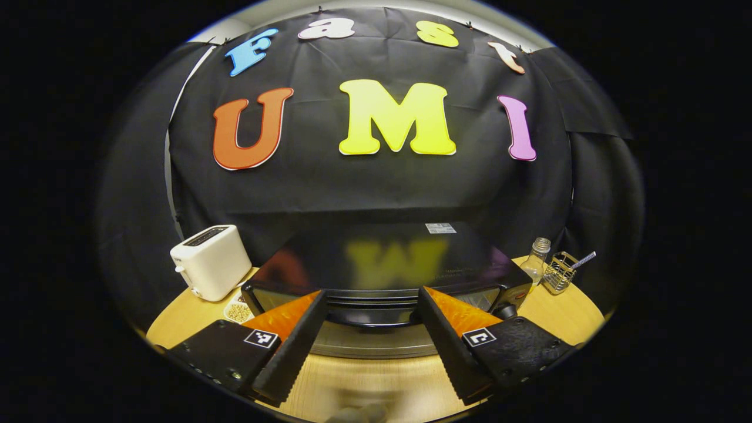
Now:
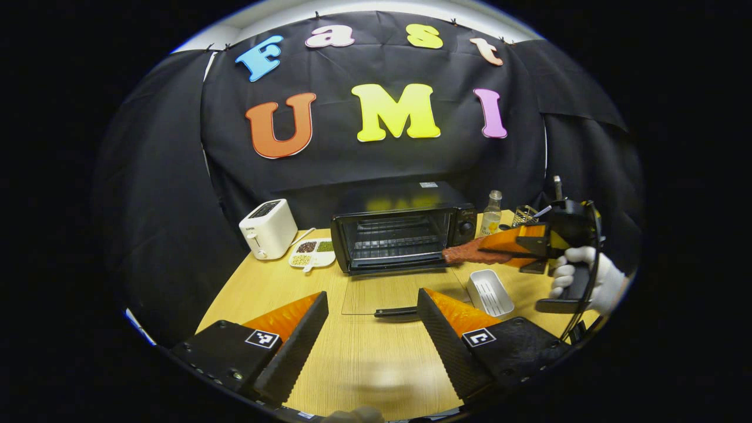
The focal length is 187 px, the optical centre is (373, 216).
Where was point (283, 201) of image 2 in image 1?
[231, 228]
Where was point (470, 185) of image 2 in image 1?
[488, 222]
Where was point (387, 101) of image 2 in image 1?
[386, 102]
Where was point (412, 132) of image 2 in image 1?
[417, 145]
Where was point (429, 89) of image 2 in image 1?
[442, 91]
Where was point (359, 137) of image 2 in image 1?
[342, 148]
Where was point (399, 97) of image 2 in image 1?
[403, 97]
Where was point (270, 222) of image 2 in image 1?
[203, 256]
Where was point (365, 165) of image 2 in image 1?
[347, 188]
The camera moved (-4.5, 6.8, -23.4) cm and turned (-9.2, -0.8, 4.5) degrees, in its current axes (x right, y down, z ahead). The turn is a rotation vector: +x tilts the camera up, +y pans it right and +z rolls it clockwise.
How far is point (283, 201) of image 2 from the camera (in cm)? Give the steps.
Same point in image 1: (231, 228)
Lens distortion: too large to triangulate
Estimated depth ≈ 66.6 cm
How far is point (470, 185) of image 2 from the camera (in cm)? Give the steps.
Same point in image 1: (488, 222)
Lens distortion: too large to triangulate
Estimated depth ≈ 77.9 cm
